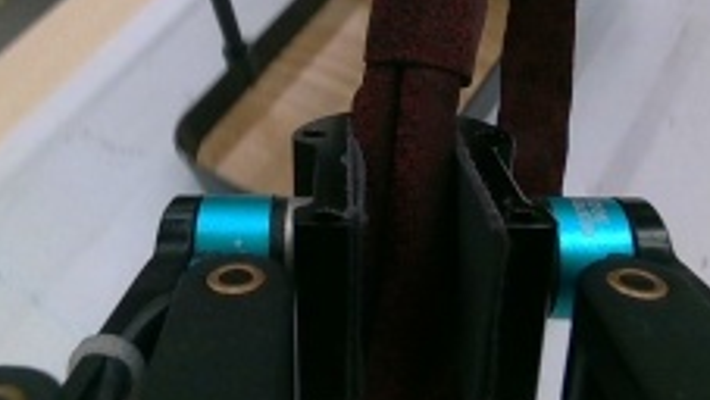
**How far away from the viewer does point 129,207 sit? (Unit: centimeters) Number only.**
29.0

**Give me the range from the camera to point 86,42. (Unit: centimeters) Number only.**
36.2

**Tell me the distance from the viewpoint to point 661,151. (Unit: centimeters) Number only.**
27.7

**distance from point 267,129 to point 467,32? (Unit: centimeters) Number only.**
21.8

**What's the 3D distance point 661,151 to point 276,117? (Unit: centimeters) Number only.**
15.9

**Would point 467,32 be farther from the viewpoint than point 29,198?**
no

